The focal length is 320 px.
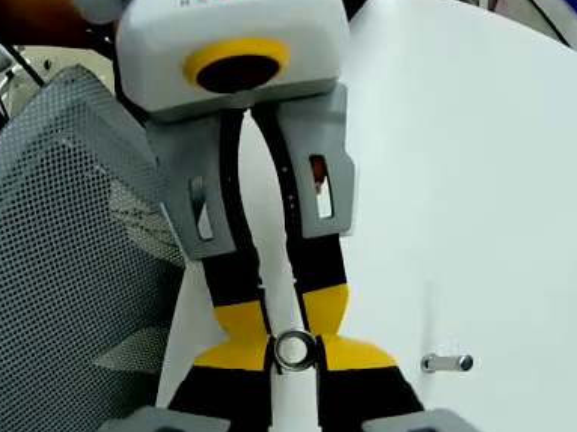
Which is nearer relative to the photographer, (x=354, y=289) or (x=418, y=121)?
(x=354, y=289)

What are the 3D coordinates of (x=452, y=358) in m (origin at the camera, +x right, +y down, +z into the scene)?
(0.108, 0.099, 0.178)

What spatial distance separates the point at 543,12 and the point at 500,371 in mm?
3614

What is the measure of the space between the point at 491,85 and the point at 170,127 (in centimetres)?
43.9

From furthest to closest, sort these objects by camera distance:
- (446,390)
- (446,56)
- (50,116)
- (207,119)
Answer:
(446,56)
(446,390)
(50,116)
(207,119)

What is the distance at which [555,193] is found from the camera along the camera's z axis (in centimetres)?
28.4

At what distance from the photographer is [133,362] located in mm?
245

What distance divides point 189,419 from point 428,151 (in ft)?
1.043

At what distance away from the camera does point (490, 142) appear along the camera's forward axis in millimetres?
311

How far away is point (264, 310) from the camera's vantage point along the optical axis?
137mm

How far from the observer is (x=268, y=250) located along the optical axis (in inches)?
10.20

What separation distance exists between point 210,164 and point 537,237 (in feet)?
1.077

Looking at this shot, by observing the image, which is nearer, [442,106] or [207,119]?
[207,119]

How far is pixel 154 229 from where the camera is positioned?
259 mm

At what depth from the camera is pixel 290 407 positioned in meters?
0.207

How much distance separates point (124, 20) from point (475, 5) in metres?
2.393

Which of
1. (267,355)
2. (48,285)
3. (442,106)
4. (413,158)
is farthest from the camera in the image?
(442,106)

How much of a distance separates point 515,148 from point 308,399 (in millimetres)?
355

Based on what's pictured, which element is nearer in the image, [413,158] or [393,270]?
[393,270]

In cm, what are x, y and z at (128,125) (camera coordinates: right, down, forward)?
(-11.6, -6.3, 20.3)

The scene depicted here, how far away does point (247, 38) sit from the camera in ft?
0.207

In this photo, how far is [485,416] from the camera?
193mm

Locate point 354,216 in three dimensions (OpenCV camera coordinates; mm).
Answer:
(57, 0, 273)
